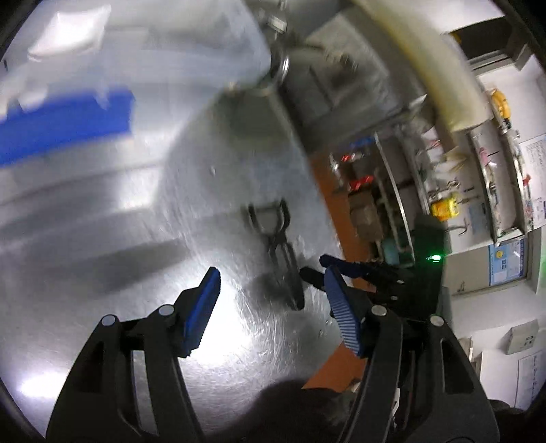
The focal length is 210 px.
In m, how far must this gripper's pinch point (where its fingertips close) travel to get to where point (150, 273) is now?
0.121

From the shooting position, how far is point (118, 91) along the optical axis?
17.0 cm

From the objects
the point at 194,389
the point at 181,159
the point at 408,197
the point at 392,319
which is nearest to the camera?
the point at 392,319

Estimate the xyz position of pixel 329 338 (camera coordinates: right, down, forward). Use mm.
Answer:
(99, 203, 305)

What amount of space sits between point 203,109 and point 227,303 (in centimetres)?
24.9

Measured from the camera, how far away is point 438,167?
65.31 inches

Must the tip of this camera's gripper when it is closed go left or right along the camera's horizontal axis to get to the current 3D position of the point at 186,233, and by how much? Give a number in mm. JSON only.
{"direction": "left", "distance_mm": 87}

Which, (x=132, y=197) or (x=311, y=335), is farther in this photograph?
(x=311, y=335)

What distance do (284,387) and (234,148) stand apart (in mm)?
343

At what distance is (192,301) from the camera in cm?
8.9

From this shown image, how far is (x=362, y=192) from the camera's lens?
1.988 meters

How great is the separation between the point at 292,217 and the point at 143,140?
0.230 meters

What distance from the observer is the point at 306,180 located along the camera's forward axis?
14.51 inches

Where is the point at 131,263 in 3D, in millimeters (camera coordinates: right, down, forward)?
(-129, 41, 160)

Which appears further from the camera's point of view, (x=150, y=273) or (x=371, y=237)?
(x=371, y=237)

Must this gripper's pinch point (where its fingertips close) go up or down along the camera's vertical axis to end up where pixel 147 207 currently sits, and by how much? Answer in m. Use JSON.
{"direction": "up", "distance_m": 0.046}

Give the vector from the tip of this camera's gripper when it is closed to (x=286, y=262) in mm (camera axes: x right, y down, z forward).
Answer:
(20, 23, 148)

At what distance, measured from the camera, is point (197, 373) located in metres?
0.163

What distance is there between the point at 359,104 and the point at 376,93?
1.68 inches

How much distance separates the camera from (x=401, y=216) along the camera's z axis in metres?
1.804

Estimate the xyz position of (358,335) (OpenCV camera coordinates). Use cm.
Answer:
(3.5, 4.7, 7.0)

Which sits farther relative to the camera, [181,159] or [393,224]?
[393,224]

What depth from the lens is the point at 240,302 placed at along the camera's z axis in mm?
224

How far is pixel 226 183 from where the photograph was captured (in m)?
0.253

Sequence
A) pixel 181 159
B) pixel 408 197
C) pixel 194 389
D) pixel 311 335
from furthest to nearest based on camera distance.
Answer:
pixel 408 197 > pixel 311 335 > pixel 181 159 > pixel 194 389

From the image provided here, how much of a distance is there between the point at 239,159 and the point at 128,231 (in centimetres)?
17.0

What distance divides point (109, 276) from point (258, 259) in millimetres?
171
